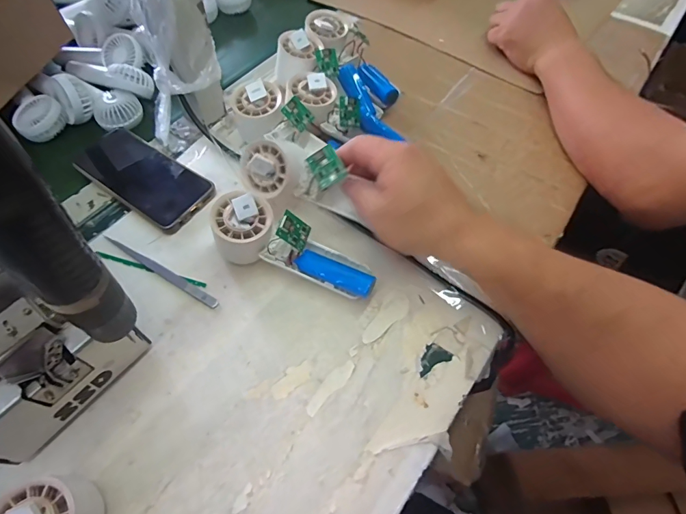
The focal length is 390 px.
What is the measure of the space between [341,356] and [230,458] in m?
0.122

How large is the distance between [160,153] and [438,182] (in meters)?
0.316

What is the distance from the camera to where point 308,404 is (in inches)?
12.80

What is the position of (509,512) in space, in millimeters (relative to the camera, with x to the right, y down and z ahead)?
(309, 483, 777)

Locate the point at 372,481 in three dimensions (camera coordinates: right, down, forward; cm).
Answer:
(2.1, 17.2, 30.2)

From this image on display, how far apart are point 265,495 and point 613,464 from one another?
0.789m

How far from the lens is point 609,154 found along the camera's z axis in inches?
17.78

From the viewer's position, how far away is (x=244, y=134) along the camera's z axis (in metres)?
0.461

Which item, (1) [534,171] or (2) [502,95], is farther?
(2) [502,95]

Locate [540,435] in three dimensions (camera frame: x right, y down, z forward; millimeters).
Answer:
(475, 437, 1015)

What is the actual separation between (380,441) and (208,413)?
0.462ft

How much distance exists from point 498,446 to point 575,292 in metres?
0.812

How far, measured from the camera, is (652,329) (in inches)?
11.81

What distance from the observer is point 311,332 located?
0.357 metres

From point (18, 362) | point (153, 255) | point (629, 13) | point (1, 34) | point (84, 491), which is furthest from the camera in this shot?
point (629, 13)

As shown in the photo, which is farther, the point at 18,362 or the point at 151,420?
the point at 151,420

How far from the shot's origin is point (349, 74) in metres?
0.488

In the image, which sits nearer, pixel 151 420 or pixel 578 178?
pixel 151 420

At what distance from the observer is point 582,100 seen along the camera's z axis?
0.492 meters

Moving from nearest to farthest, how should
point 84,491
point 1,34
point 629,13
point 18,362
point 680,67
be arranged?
point 18,362 < point 84,491 < point 1,34 < point 629,13 < point 680,67

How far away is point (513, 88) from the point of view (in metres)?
0.559

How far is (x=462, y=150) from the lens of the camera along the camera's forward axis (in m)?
0.490

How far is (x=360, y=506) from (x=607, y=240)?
0.536 meters
